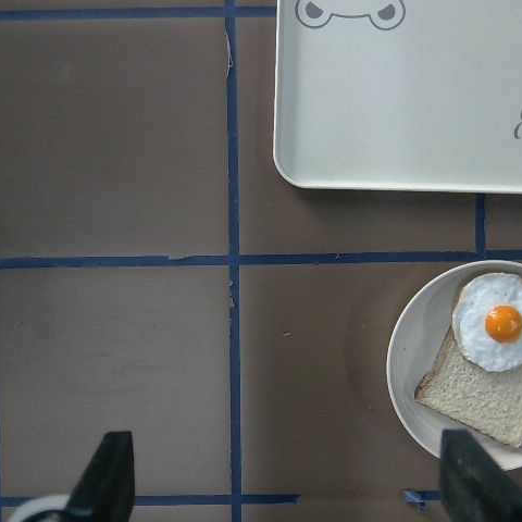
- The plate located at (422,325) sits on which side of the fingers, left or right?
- right
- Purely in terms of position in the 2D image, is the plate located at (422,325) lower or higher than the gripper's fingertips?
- higher
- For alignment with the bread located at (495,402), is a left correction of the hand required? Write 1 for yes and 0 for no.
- 0
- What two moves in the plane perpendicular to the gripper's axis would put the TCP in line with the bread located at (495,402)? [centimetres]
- 22.8 cm to the right, 10.9 cm down
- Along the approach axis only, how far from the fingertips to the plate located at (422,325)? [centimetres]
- 32.7 cm
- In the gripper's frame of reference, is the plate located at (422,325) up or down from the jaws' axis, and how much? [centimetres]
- 3.9 cm down
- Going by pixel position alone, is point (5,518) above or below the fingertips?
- below
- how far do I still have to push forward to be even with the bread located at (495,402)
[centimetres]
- 30.8 cm
